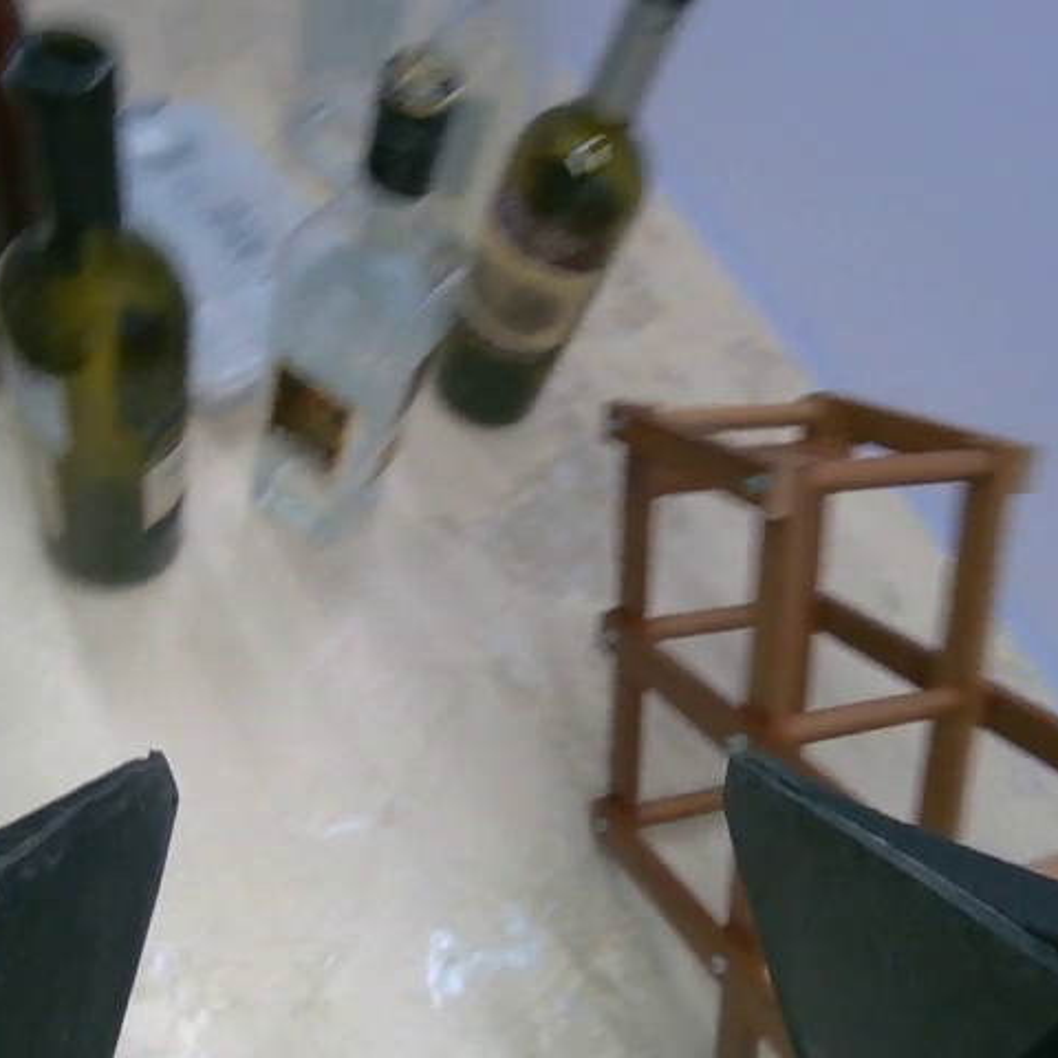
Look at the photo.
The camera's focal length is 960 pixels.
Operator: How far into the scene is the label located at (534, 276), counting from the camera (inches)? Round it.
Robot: About 20 inches.
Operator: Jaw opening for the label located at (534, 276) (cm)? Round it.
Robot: About 6 centimeters.
